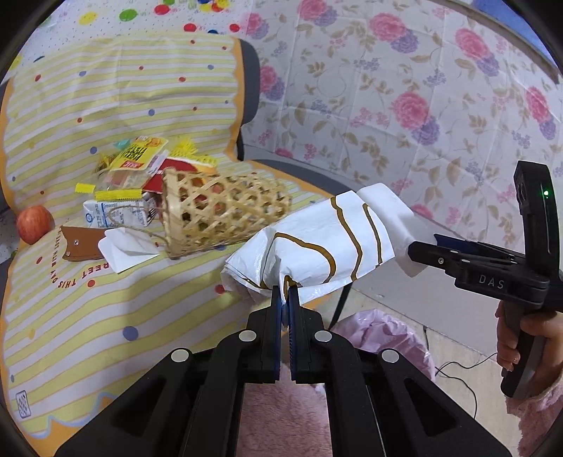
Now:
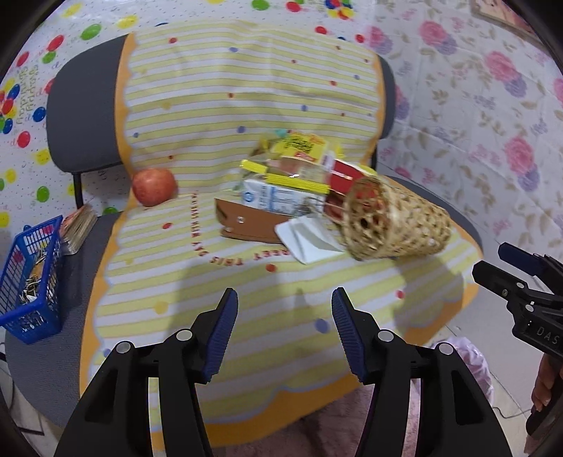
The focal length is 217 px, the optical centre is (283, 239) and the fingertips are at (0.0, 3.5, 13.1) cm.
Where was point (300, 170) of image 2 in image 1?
[127, 180]
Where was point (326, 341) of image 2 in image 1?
[139, 347]
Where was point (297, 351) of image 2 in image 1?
[107, 360]
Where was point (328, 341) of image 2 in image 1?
[140, 346]
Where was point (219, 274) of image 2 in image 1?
[61, 296]
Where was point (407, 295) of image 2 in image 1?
[230, 289]
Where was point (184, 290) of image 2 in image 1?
[43, 315]
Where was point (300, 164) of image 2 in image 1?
[127, 173]
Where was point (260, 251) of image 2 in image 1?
[87, 268]
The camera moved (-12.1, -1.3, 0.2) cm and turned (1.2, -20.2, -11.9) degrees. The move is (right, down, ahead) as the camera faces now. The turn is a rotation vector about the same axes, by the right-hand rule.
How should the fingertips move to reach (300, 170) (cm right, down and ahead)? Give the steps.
In image 1: (127, 180)
Lens distortion: too large to triangulate
Estimated depth: about 26.5 cm
Right of the camera: about 2.2 cm
Down from the camera: about -8.7 cm
From the fingertips = (right, down, depth) - fingertips = (2.2, -8.7, 26.5) - (0.0, 3.5, 13.1) = (2.2, -12.2, 13.4) cm
Would closing now pinch that exact spot? no
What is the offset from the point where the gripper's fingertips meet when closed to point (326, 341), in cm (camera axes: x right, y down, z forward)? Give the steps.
In image 1: (139, 347)
Lens distortion: too large to triangulate
Estimated depth: about 16.3 cm
Right of the camera: about 3.6 cm
Down from the camera: about 8.4 cm
From the fingertips = (right, down, depth) - fingertips = (3.6, 8.4, 16.3) - (0.0, 3.5, 13.1) = (3.6, 4.9, 3.2) cm
Would closing now pinch that exact spot? no
